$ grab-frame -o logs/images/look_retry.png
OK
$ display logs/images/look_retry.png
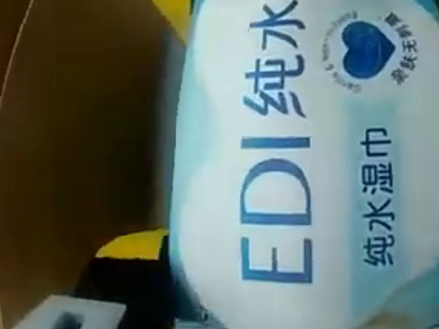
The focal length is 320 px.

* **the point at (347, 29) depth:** 8 cm
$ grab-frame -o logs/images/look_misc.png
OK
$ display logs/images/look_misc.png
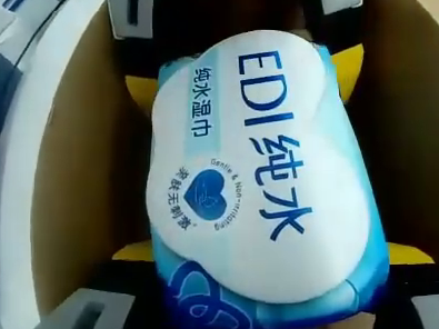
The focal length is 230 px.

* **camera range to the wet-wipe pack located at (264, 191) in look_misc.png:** 8 cm
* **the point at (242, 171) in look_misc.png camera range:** 8 cm
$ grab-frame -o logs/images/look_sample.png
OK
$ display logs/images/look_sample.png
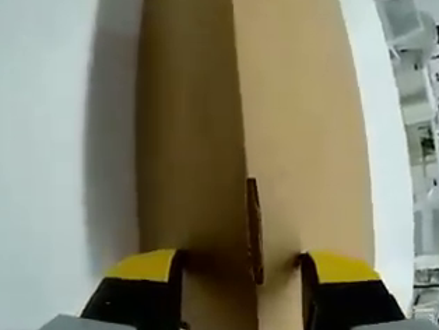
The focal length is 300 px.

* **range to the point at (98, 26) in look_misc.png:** 10 cm
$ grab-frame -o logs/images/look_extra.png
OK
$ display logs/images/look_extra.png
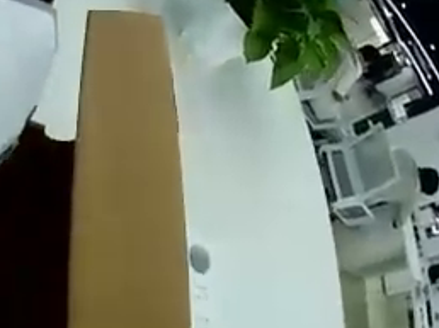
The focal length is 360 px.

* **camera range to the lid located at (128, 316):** 10 cm
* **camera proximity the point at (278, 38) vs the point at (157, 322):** The point at (157, 322)
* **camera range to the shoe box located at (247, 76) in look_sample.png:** 12 cm
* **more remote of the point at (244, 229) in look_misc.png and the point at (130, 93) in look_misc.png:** The point at (130, 93) in look_misc.png
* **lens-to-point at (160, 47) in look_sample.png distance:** 16 cm
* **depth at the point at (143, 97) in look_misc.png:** 13 cm
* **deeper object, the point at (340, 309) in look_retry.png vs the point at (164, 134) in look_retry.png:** The point at (164, 134) in look_retry.png
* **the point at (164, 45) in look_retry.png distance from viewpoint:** 17 cm
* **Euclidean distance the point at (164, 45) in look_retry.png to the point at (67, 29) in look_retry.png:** 7 cm
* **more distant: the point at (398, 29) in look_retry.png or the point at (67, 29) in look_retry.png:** The point at (67, 29) in look_retry.png
